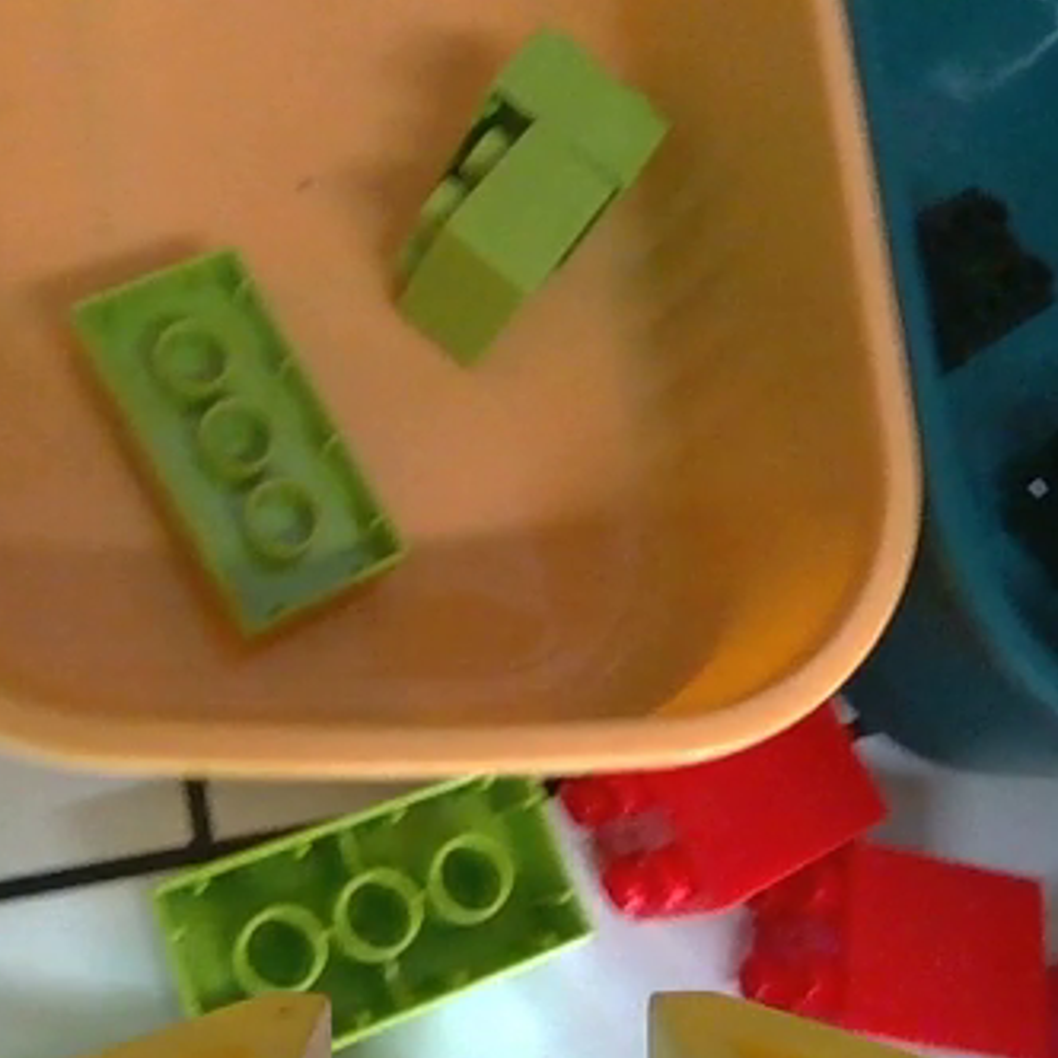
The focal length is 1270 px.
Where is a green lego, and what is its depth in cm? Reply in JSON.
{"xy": [272, 501], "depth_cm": 21.6}
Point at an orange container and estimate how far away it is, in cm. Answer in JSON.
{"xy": [71, 55], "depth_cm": 24.0}
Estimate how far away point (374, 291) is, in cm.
24.5
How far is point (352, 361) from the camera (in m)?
0.24
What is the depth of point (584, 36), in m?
0.28
